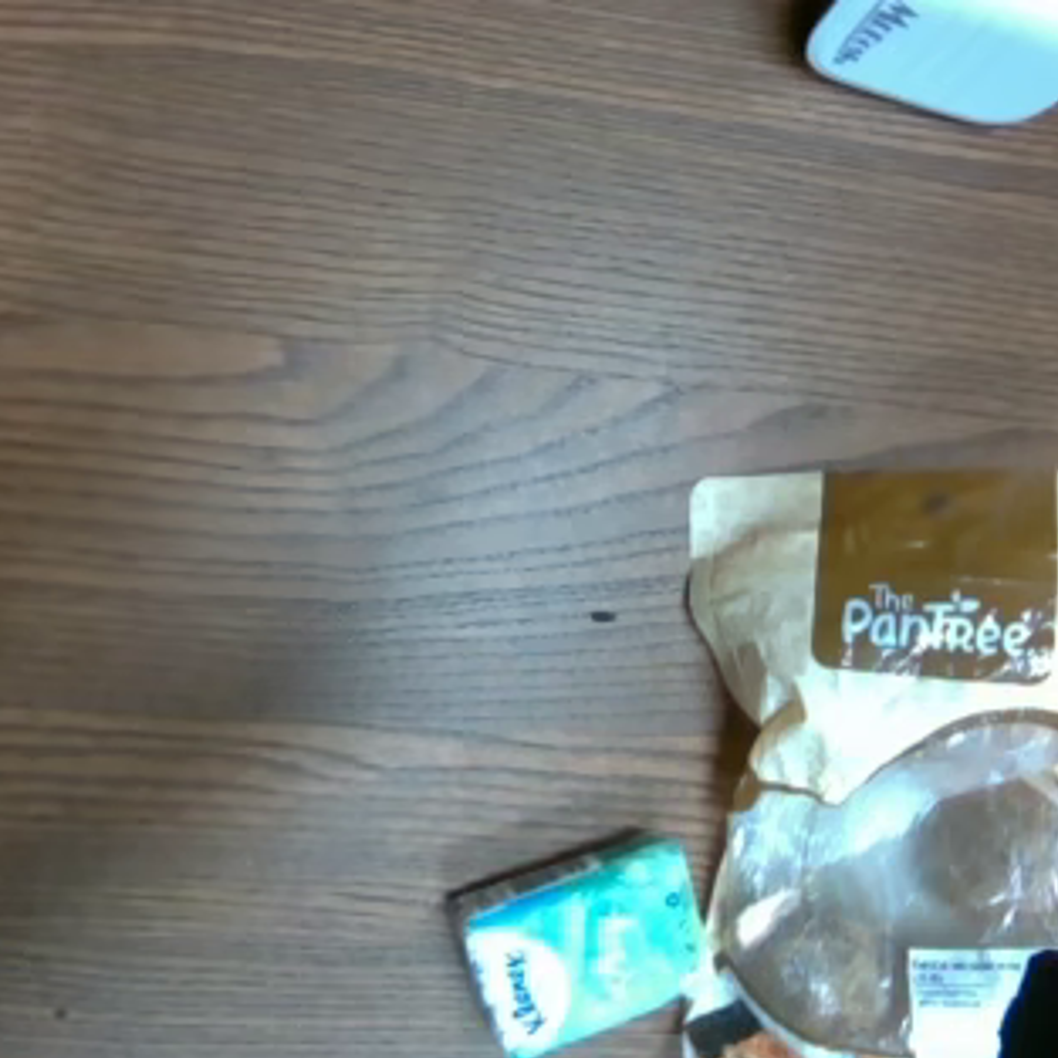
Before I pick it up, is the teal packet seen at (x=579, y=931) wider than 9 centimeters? No.
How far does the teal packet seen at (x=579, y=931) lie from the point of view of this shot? I'd estimate 34.8 centimeters.
